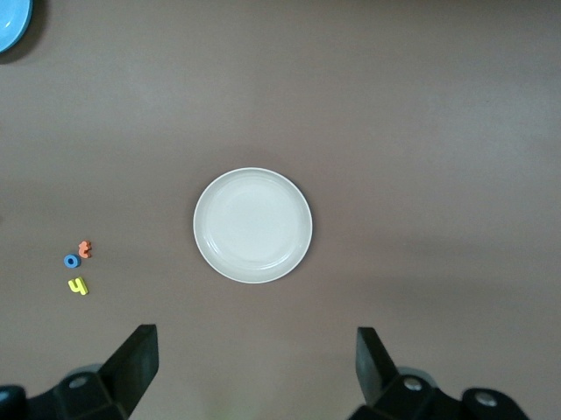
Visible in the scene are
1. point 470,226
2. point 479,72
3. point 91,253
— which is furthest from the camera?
point 91,253

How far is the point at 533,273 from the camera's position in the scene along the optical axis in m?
0.587

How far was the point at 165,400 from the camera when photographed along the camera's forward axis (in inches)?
26.16

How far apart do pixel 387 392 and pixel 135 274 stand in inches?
23.61

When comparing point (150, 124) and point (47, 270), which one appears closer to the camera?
point (150, 124)

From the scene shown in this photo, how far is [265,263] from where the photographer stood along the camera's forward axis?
59.7 centimetres

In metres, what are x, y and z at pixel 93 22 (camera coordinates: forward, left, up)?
(0.542, 0.306, 0.306)

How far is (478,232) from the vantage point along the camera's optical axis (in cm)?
57.8

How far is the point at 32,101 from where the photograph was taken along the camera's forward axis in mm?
569

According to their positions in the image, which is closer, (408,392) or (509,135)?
(408,392)

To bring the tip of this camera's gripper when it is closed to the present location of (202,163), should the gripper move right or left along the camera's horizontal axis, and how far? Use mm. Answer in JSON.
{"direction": "left", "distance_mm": 125}

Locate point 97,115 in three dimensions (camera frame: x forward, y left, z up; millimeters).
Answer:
(569, 313, 162)

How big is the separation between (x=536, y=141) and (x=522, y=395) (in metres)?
0.468

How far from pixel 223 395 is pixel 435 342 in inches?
16.26

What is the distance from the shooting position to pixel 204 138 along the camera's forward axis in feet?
1.865

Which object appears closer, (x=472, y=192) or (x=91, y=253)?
(x=472, y=192)

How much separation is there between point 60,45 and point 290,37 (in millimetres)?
378

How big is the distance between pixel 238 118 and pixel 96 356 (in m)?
0.532

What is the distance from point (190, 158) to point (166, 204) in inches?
3.62

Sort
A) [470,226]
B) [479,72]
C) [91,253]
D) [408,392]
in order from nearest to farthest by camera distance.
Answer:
[408,392]
[479,72]
[470,226]
[91,253]

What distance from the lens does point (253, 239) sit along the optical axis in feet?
1.940

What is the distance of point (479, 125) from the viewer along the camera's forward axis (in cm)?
54.7

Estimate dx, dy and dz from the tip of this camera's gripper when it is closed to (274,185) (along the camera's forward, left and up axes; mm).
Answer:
(404, 2, 102)

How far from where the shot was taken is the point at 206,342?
0.637 metres

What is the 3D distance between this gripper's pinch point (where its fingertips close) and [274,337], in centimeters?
49.7

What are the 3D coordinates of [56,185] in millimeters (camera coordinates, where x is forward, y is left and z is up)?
(594, 399, 45)

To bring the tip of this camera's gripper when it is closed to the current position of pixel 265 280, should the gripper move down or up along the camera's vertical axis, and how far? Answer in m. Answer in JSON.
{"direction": "down", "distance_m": 0.060}
